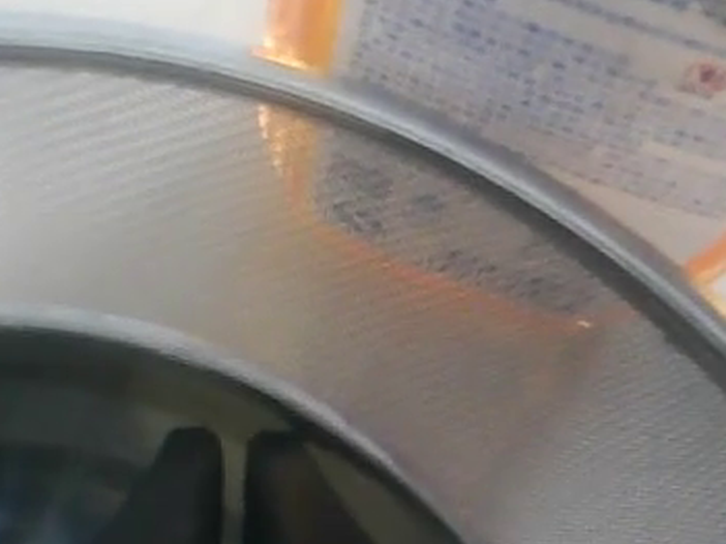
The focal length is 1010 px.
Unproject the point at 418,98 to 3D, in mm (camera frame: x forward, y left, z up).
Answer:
(146, -8, 25)

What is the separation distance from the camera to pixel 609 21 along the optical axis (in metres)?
0.118

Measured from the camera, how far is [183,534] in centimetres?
8.6

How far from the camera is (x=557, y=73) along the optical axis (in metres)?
0.129

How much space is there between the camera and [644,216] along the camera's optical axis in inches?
6.01

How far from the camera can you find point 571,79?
0.130 m

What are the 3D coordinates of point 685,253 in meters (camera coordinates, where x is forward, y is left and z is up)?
(0.159, -0.048, 0.003)

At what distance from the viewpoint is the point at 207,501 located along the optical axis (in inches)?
3.69

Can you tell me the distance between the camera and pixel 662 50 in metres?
0.119

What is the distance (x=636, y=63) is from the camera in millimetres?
122

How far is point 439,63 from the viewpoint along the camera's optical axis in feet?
0.448
